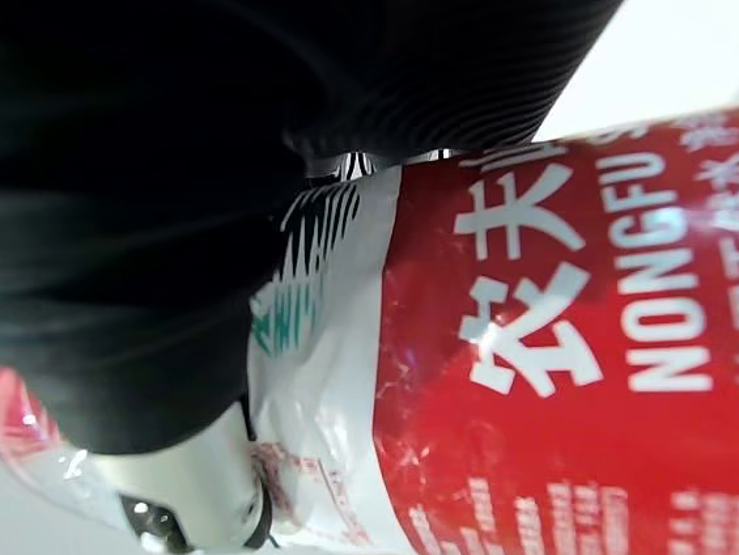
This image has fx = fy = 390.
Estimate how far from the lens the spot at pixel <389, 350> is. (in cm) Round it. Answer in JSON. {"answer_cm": 7}
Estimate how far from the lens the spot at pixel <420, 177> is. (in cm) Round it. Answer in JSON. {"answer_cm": 7}
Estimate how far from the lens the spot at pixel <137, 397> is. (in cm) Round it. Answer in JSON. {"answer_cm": 6}
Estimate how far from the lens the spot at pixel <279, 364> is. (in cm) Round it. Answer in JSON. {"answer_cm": 7}
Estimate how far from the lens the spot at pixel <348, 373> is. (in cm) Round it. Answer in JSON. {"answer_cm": 7}
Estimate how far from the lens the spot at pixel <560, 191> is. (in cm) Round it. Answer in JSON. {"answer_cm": 6}
